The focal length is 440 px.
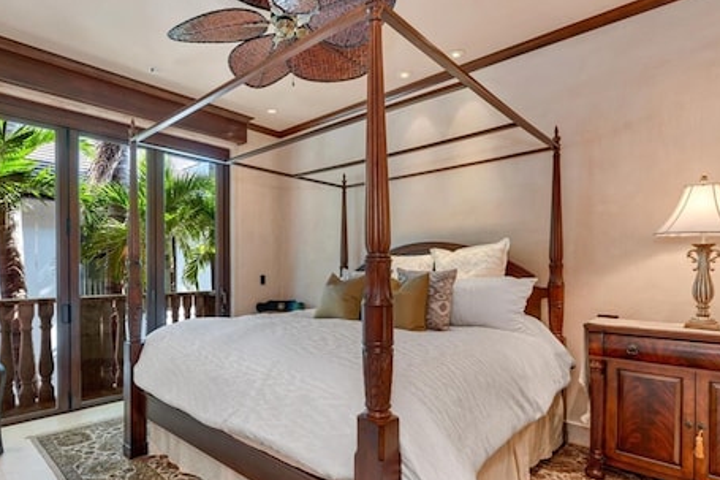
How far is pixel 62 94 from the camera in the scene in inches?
128

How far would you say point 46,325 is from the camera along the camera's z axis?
3.25m

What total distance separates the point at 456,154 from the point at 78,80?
308 centimetres

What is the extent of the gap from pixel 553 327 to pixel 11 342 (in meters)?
4.03

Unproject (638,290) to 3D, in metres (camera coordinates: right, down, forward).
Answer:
(1.67, 0.32, 2.84)

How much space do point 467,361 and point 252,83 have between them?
201cm

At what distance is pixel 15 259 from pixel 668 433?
4.41m

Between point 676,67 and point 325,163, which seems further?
point 325,163

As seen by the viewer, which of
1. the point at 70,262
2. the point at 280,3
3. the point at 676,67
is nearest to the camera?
the point at 280,3

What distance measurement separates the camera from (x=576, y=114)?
10.4ft

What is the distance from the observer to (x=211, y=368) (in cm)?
197

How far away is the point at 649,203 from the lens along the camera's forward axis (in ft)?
9.34

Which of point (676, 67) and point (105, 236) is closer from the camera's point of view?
point (676, 67)

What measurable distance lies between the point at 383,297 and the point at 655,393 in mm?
1835

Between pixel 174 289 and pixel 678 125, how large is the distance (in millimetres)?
4039

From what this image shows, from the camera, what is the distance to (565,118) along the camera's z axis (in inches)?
126

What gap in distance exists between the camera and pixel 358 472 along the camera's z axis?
4.33 feet

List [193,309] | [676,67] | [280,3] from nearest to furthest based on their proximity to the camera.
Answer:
[280,3]
[676,67]
[193,309]

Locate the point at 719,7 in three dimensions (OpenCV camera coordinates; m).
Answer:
(1.93, -1.25, 2.75)

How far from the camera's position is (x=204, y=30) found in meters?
2.14

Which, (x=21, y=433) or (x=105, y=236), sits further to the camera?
(x=105, y=236)

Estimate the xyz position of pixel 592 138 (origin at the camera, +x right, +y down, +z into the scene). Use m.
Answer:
(1.48, -0.64, 3.08)

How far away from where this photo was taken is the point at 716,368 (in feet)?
7.18
